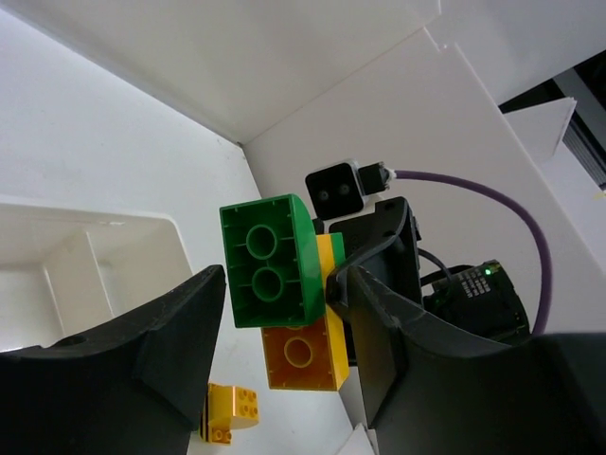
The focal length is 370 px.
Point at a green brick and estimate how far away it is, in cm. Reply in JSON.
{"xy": [275, 275], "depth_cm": 15.1}
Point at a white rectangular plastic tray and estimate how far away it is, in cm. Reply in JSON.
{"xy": [77, 267], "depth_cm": 31.9}
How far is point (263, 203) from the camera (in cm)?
14.3
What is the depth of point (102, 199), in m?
0.445
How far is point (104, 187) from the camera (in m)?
0.455
